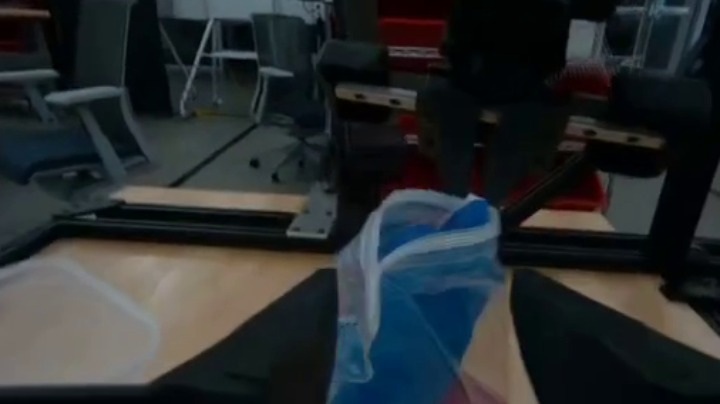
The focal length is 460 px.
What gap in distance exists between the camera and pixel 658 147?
217 millimetres

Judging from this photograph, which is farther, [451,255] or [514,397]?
[514,397]

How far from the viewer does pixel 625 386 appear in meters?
0.062

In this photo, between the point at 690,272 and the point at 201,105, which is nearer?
the point at 690,272

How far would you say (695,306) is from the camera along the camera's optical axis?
0.451 meters

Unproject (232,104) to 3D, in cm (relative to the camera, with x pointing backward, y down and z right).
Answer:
(-453.1, -93.9, -122.2)

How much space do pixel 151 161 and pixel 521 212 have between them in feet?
5.946

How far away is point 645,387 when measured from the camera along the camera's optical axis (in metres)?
0.058

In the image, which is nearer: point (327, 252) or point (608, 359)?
point (608, 359)

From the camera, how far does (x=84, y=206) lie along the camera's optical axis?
24.16 inches

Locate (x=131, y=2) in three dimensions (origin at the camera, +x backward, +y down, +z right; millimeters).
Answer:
(-1787, -754, -859)

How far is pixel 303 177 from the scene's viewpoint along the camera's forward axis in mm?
3012

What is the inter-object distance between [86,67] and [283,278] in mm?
1904

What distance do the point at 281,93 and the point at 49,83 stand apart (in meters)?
1.285

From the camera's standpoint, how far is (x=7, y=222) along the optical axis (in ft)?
7.577

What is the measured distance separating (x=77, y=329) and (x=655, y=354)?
0.465 m

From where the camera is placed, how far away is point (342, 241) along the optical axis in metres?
0.544
